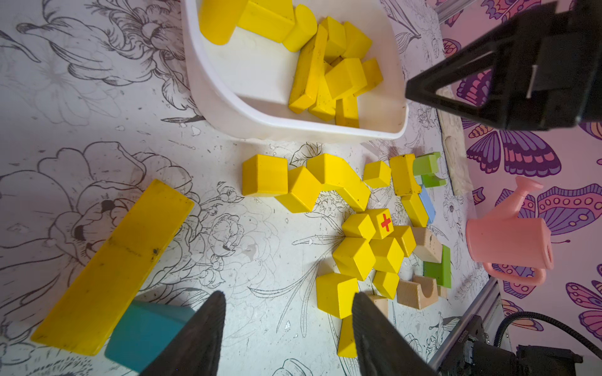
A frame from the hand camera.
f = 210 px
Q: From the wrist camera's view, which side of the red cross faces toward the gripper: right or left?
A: left
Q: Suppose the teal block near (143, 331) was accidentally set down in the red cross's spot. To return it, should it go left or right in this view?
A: left
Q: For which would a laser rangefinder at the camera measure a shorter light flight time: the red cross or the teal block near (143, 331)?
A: the teal block
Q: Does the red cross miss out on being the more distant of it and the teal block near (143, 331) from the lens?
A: no
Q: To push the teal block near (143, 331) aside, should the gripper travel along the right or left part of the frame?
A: left
